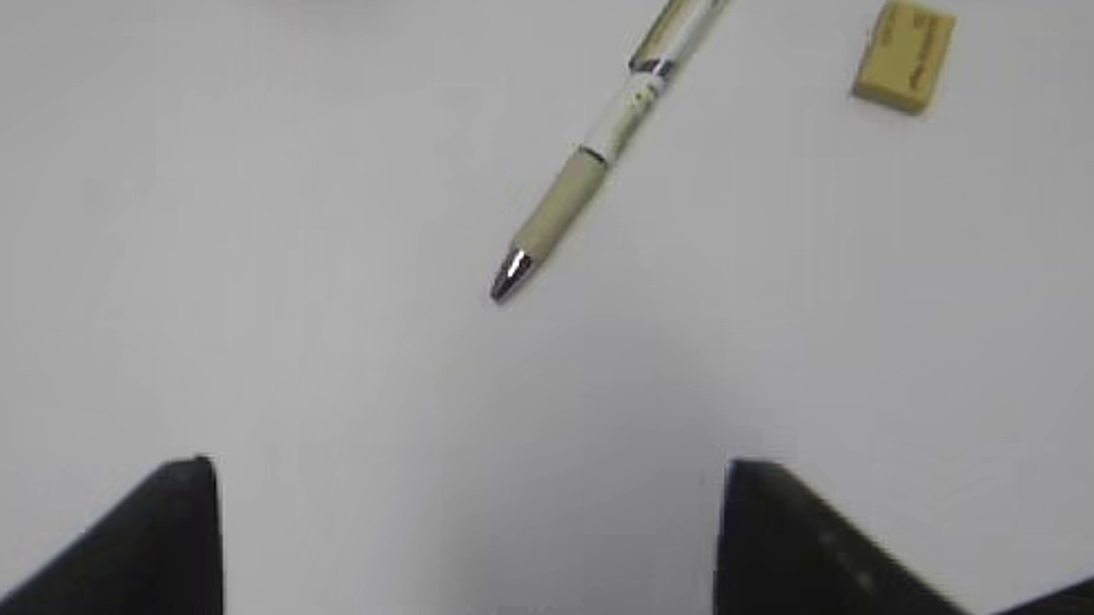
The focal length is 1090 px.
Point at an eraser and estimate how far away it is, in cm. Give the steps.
Position in the image: (910, 45)
Edge pixels: (888, 106), (921, 7)
Span in pixels = √((921 - 888)² + (106 - 7)²) = 104 px
Real span ≈ 3.3 cm
Depth = focal length · real span / span in pixels = 1090 · 3.3 / 104 = 34.6 cm
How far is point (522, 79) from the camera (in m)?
0.354
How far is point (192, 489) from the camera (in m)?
0.107
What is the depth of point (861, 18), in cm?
35.3
